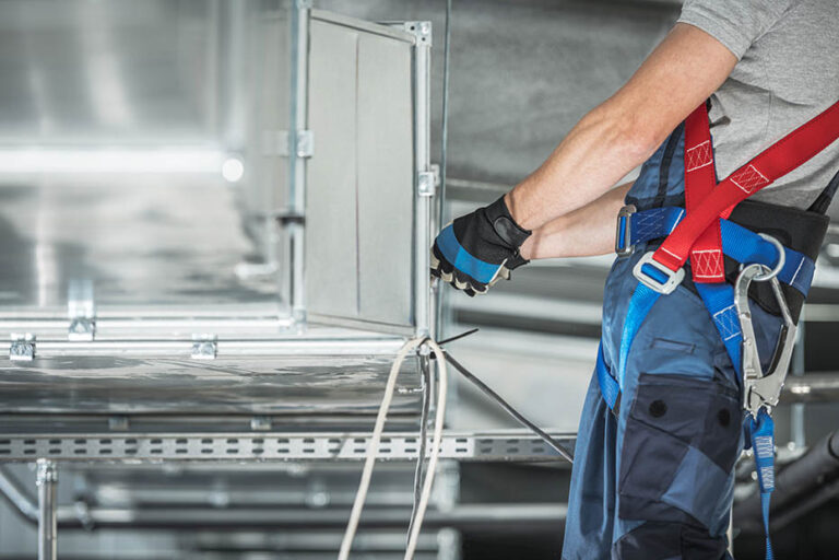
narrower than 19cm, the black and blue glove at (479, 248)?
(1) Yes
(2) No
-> 1
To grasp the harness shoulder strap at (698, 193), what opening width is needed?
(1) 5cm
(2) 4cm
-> 2
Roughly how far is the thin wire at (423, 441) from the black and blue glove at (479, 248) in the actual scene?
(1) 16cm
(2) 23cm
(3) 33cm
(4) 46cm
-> 3
